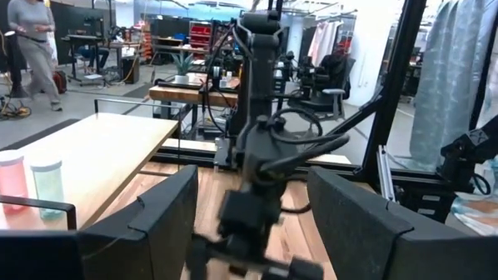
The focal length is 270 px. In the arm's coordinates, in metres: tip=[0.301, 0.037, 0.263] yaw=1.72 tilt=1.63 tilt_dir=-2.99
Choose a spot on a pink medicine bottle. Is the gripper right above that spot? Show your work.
Pink medicine bottle: pixel (7, 160)
Spot straight below the gripper: below the image
Offset right in the image ≈ -0.226 m
Offset up in the image ≈ 0.141 m
Image right, in the arm's axes = (cos(yaw), sin(yaw)) = (cos(1.72), sin(1.72)) = (-0.149, 0.989)
Image up, in the arm's axes = (-sin(yaw), cos(yaw)) = (-0.989, -0.149)
Move = offset right × image right + offset up × image up = -0.226 × (-0.149, 0.989) + 0.141 × (-0.989, -0.149) = (-0.106, -0.245) m
Target = tip + move = (0.301, 0.037) + (-0.106, -0.245) = (0.195, -0.208) m
Length of the move = √((-0.106)² + (-0.245)²) = 0.267 m
Lined up (within 0.02 m)? 0.267 ≥ 0.02, so no
